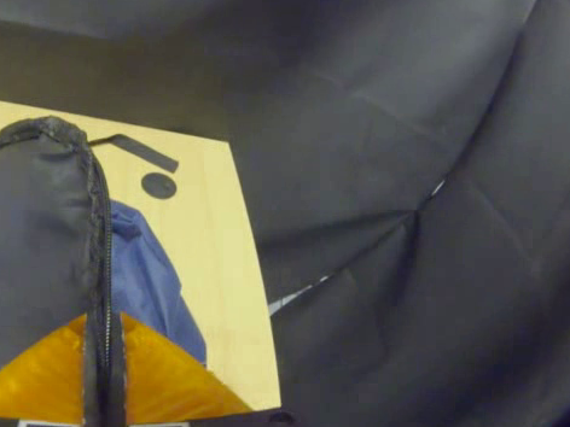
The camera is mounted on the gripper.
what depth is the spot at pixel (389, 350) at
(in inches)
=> 29.5in
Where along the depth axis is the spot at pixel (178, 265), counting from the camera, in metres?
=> 0.514m
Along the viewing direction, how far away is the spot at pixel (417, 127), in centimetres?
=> 72.1cm
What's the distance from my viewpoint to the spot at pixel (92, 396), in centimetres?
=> 8.5cm
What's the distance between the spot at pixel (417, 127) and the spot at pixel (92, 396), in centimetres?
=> 74.1cm
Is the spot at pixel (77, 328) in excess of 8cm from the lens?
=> yes
